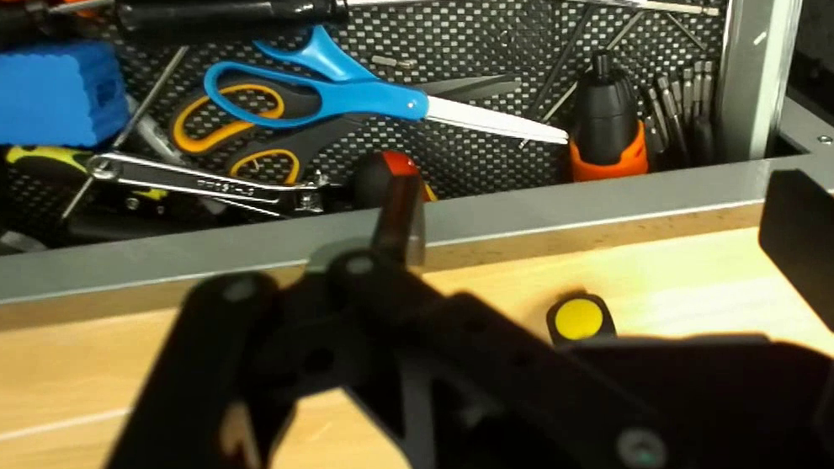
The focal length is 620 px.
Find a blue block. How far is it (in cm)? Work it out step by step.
Pixel: (42, 93)
Opposite edges: (39, 46), (50, 145)
Size in pixels = sqrt((50 - 39)**2 + (145 - 46)**2) = 100 px
Real size ~ 5.5 cm
Distance = focal length * real size / size in pixels = 620 * 5.5 / 100 = 34.1 cm
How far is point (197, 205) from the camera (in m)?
0.407
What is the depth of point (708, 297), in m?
0.344
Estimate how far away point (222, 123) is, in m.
0.395
